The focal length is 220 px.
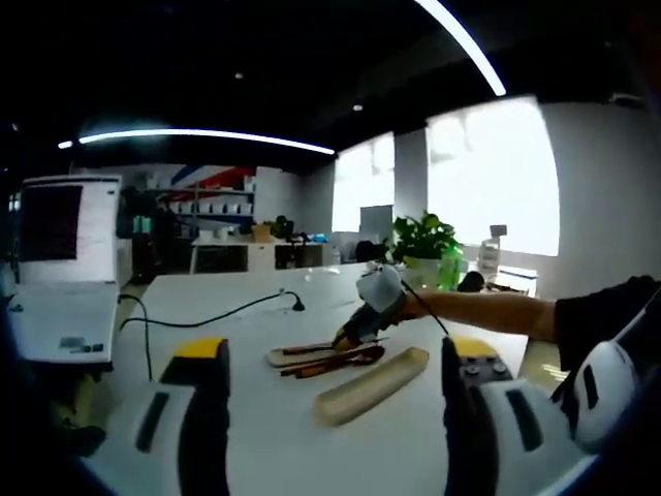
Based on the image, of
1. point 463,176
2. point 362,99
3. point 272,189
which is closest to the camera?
point 463,176

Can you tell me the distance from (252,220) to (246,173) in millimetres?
1220

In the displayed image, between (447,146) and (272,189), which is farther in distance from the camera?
(272,189)

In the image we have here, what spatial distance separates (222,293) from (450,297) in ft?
2.38

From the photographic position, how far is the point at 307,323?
54.2cm

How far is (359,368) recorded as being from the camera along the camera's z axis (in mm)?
355

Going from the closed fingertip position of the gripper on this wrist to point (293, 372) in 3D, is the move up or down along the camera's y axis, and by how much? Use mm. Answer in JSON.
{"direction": "down", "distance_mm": 175}

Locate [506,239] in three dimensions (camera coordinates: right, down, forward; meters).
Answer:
(1.865, -0.056, 1.831)

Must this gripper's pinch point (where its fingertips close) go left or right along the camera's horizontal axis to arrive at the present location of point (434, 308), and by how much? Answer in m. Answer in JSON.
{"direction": "right", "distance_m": 0.182}

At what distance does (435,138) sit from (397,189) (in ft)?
3.23

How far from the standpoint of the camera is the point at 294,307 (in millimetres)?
631

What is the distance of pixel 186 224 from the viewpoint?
392.8 centimetres

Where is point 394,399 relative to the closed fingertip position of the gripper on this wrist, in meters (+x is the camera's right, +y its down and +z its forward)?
(0.091, 0.190, 0.139)

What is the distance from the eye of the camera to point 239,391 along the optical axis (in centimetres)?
25.5

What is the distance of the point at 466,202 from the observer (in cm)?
225.6

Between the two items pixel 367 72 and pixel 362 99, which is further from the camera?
pixel 362 99

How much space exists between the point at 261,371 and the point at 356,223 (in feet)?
12.40

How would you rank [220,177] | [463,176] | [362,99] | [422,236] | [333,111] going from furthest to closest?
1. [220,177]
2. [333,111]
3. [362,99]
4. [463,176]
5. [422,236]

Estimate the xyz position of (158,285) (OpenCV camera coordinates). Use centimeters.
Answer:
(-73.8, 17.1, 65.2)

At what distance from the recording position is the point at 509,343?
1.209 ft

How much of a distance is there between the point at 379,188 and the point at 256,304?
3.24m

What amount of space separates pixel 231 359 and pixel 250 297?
1.257 ft

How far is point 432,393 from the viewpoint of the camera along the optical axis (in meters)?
0.27

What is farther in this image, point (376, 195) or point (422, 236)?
point (376, 195)

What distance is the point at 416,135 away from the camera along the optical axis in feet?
9.01

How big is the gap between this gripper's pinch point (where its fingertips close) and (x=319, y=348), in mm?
340

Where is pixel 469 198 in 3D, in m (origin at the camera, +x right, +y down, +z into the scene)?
(1.606, -0.550, 2.221)
